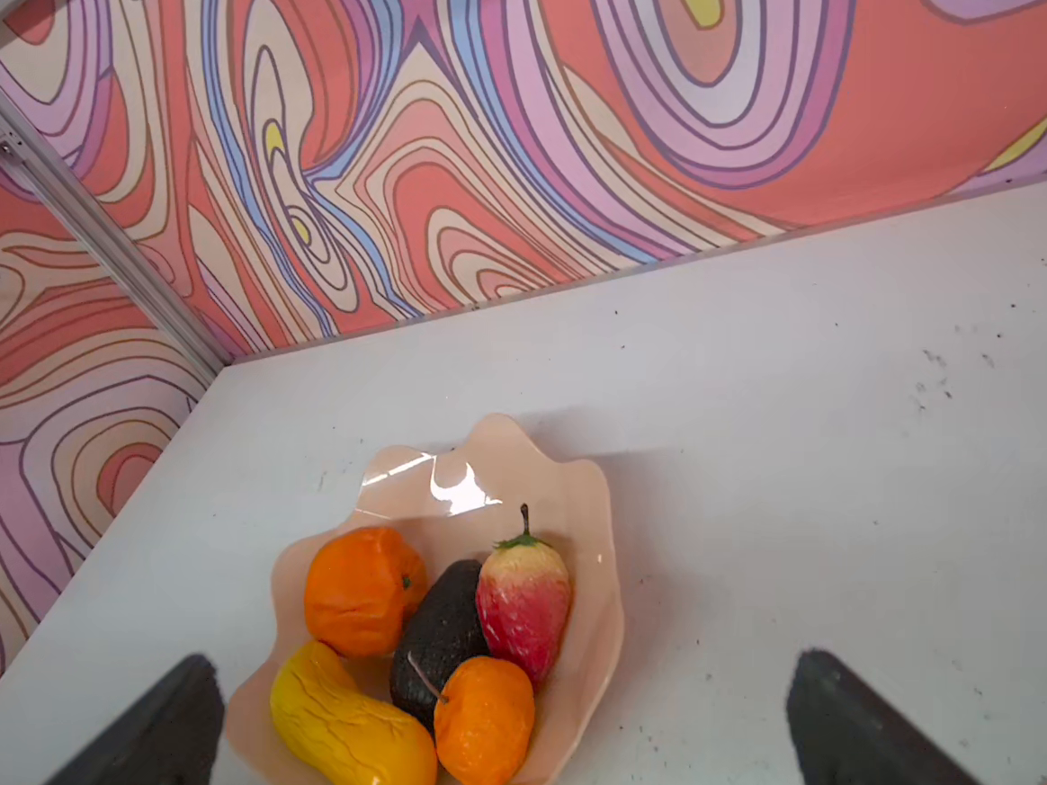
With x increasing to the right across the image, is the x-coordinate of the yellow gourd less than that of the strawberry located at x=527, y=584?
Yes.
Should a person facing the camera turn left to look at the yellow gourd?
No.
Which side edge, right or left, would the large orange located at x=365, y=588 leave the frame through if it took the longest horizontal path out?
Right.
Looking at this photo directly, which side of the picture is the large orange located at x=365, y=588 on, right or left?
Left.
